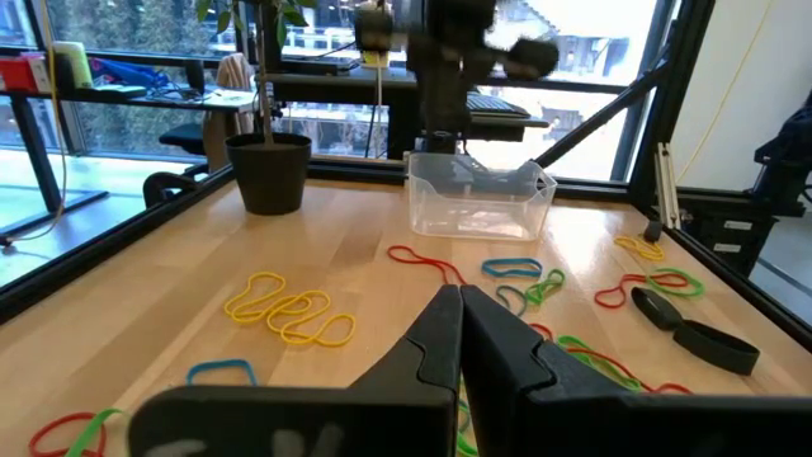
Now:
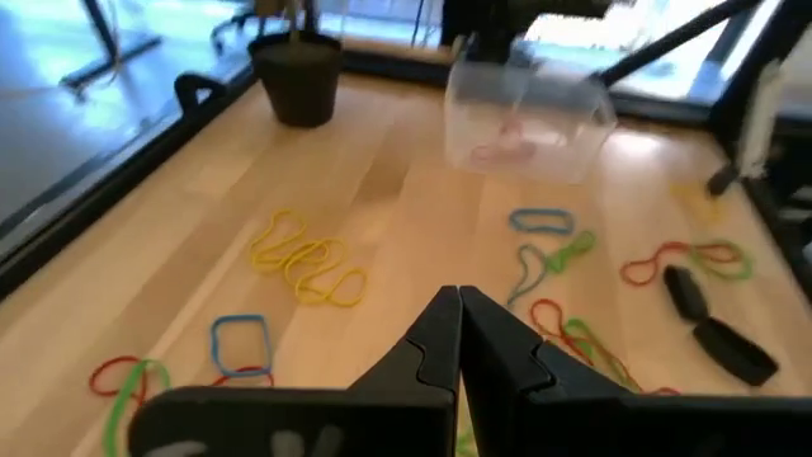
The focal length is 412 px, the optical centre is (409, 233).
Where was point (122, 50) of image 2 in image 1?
[66, 202]
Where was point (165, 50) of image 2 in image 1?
[110, 202]
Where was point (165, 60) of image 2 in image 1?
[108, 211]
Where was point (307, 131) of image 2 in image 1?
[276, 217]
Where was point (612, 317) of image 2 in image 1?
[598, 333]
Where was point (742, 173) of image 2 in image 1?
[668, 226]
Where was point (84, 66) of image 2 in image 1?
[17, 221]
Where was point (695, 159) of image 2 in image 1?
[626, 219]
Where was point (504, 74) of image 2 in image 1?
[456, 160]
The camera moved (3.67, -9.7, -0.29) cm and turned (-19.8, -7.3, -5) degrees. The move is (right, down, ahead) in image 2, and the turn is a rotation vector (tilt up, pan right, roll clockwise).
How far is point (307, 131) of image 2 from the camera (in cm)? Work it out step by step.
Match in image 1: (276, 217)
Lens distortion: small
Without the rotation = (276, 217) rotated by (19.8, 7.3, 5) degrees = (333, 59)
Shift in y = 59 − 131 = -72 px
Pixels from centre = 59 − 233 = -174 px
Depth = (focal length × move down − pixels from centre × move ahead) / shift = (412 × (-9.7) − (-174) × (-0.29)) / (-72) = (-3996.4 − 50.46) / (-72) = -4046.86 / (-72) = 56.2 cm
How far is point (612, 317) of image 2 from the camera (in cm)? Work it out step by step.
Match in image 1: (598, 333)
Lens distortion: small
Without the rotation = (598, 333) rotated by (19.8, 7.3, 5) degrees = (655, 209)
Shift in y = 209 − 317 = -108 px
Pixels from centre = 209 − 233 = -24 px
Depth = (focal length × move down − pixels from centre × move ahead) / shift = (412 × (-9.7) − (-24) × (-0.29)) / (-108) = (-3996.4 − 6.96) / (-108) = -4003.36 / (-108) = 37.1 cm
